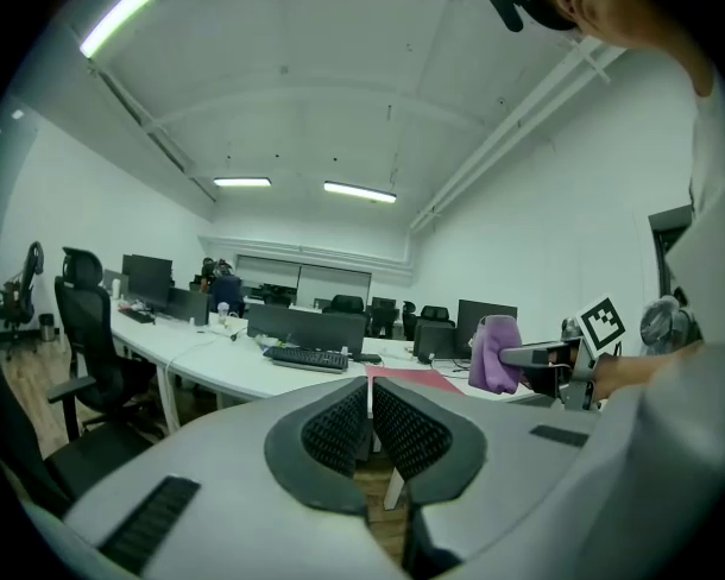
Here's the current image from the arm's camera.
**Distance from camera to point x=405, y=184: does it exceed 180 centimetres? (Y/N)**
Y

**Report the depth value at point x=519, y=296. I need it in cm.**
136.3 centimetres

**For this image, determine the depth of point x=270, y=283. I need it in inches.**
166.2 inches

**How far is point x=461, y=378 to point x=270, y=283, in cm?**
444.0 centimetres

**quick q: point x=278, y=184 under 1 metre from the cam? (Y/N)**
N

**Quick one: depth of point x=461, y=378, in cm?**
88.6 centimetres

